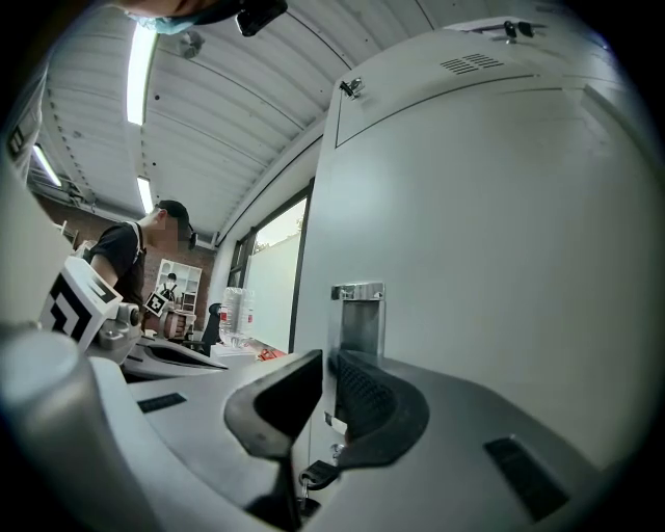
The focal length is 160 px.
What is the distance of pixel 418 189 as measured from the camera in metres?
0.086

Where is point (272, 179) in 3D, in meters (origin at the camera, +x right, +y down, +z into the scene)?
(-0.728, -1.113, 1.682)

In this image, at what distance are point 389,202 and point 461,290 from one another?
2.82 inches

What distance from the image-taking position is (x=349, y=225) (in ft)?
0.392

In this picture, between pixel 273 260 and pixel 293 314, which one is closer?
pixel 293 314

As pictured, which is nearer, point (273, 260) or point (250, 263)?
point (273, 260)

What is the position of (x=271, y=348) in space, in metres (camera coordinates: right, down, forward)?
(-0.682, 0.871, 1.591)

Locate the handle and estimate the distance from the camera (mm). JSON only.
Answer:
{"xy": [358, 313], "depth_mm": 107}

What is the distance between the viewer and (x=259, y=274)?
2.132 metres

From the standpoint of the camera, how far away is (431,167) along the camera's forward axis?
82 mm

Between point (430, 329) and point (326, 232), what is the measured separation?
0.354ft

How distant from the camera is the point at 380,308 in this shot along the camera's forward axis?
0.101m

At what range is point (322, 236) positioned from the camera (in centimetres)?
13.9

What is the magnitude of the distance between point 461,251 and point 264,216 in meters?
2.671

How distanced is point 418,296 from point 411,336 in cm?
2.1

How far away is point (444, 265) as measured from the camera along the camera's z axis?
2.73 inches

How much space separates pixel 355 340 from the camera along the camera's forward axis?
0.343 ft

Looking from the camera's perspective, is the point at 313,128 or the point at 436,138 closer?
the point at 436,138
